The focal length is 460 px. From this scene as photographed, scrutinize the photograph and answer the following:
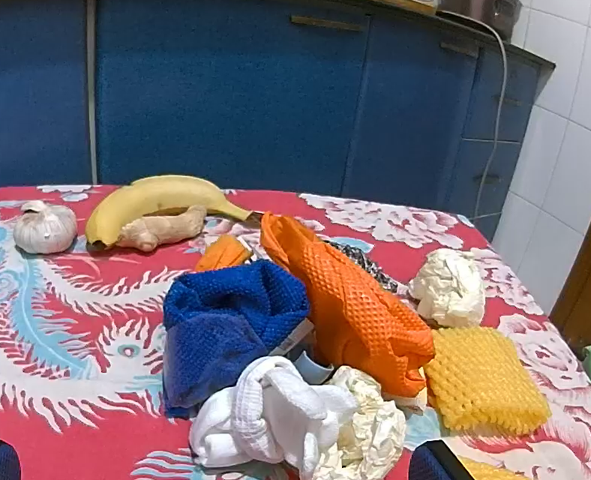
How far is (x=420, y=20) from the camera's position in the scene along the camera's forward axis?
2.655ft

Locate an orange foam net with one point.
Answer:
[357,300]

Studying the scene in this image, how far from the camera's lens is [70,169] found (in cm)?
56.1

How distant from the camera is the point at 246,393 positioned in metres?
0.193

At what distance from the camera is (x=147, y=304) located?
0.306 m

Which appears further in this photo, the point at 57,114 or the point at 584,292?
the point at 584,292

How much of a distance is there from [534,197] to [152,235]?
1313mm

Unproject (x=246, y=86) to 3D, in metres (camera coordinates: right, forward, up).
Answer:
(-0.067, 0.669, 0.232)

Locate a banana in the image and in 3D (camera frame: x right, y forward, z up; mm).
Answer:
(154, 199), at (-126, 405, 39)

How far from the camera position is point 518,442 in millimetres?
245

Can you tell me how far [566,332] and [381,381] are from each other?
1350 millimetres

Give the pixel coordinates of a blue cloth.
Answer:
(222, 330)

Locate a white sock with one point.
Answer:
(267, 420)

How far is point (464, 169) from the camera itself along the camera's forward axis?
3.764ft

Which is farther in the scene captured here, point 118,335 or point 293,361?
point 118,335

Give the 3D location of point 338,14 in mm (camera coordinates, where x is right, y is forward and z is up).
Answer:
(83, 703, 374)

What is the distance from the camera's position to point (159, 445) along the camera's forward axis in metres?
0.207

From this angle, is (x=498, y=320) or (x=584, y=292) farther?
(x=584, y=292)

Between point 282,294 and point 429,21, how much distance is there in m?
0.796

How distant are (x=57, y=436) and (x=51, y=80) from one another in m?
0.459

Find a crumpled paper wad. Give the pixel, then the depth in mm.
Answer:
(361, 435), 181 mm

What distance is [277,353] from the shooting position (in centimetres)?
23.0
